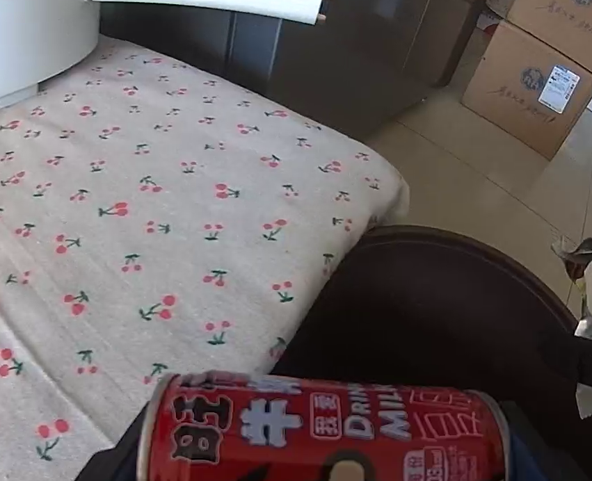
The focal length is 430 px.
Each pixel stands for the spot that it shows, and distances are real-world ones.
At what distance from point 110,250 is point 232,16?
36.1 centimetres

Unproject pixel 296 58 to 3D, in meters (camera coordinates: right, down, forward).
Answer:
(-0.003, -0.218, 0.478)

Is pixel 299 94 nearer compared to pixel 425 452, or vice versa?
pixel 425 452

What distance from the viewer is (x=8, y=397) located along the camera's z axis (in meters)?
0.141

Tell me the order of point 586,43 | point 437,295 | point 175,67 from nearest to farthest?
point 437,295, point 175,67, point 586,43

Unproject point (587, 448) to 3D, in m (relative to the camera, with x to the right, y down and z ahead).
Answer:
(0.206, 0.142, 0.224)

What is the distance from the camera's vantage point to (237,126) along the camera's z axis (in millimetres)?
306

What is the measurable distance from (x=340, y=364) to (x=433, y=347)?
0.095 m

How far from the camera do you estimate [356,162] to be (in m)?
0.299

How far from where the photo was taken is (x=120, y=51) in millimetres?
385

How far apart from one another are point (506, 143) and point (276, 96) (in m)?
0.836

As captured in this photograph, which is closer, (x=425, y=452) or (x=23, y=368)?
(x=425, y=452)

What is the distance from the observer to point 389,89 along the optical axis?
79.0 cm

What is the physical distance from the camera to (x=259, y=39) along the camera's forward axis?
0.446m

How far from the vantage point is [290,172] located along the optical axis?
0.275 m

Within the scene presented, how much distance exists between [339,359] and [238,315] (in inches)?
9.02

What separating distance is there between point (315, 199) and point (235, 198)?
48mm

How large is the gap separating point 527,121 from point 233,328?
3.864 feet

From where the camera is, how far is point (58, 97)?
1.013 feet

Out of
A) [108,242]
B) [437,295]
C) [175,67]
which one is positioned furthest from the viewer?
[175,67]

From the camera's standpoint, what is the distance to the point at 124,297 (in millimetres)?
188

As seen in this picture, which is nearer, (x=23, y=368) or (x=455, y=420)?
(x=455, y=420)

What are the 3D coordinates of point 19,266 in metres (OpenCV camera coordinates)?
(-0.145, 0.009, 0.190)
